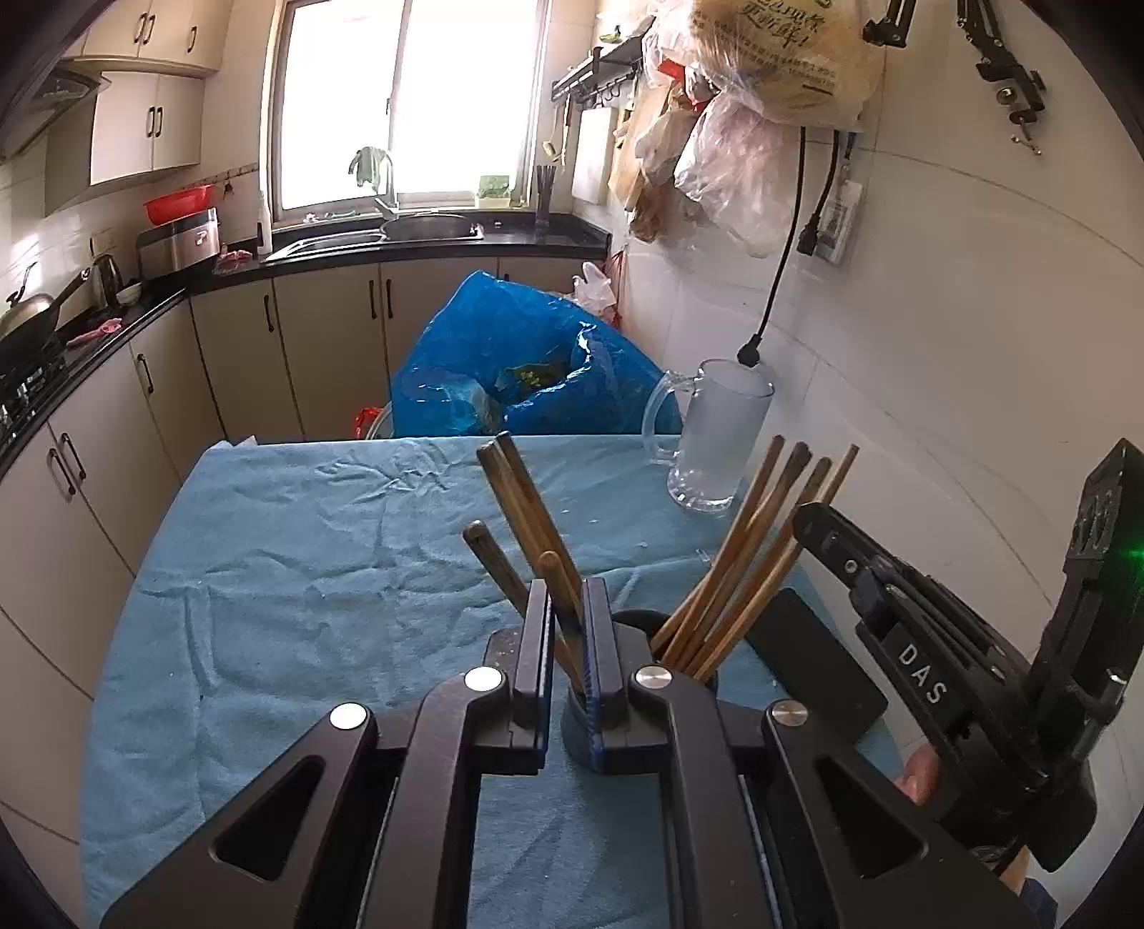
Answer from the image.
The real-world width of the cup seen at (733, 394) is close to 0.118 m.
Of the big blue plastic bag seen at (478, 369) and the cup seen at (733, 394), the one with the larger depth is the big blue plastic bag.
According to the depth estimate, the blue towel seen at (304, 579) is 0.331 m from the camera.
